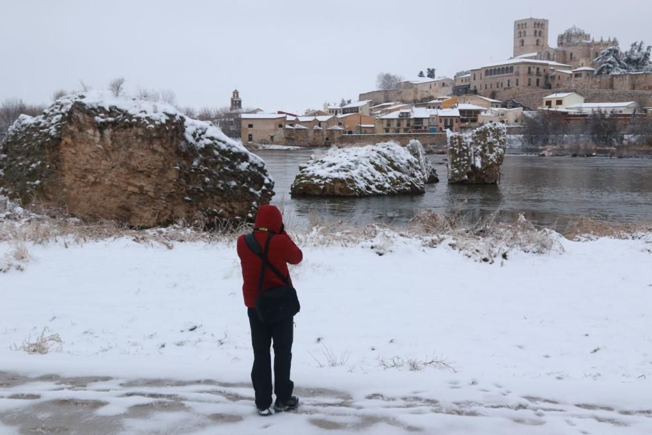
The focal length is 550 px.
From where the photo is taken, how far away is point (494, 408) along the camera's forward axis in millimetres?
4016

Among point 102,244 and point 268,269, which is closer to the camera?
point 268,269

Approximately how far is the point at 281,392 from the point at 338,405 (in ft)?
1.45

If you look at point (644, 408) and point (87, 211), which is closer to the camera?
point (644, 408)

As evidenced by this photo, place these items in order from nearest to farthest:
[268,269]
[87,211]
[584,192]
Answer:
[268,269] → [87,211] → [584,192]

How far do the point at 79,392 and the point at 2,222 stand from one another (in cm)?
795

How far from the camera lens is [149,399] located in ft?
13.5

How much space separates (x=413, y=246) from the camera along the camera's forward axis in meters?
9.41

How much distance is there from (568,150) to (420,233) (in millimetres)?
59550

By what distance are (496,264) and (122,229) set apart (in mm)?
7255

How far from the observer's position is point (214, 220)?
44.0ft

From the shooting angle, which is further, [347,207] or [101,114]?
[347,207]

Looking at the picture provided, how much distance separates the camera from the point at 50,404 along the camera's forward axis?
405cm

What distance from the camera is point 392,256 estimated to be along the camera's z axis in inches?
350

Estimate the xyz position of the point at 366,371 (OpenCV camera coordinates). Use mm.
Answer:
(351, 1346, 4793)

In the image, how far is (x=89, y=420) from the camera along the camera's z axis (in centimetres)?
381

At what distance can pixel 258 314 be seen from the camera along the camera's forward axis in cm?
385

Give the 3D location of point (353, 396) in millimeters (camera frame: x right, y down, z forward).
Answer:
(213, 1376, 4203)

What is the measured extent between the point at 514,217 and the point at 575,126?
61.0 meters

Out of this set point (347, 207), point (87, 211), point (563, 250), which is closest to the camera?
point (563, 250)

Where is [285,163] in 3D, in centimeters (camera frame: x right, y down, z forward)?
(-347, -469, 4744)

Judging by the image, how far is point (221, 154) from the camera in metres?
13.9

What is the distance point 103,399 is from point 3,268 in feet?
15.5
